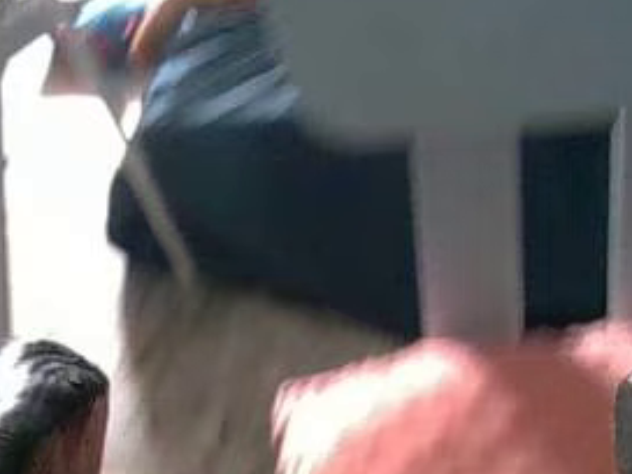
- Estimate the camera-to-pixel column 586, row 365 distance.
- 38.9 cm
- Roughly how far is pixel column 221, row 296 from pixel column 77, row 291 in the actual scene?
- 18.0 cm
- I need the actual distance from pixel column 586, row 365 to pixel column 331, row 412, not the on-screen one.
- 11.0 cm
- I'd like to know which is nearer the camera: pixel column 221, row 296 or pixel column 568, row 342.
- Pixel column 568, row 342
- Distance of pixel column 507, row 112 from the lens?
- 39.8 cm
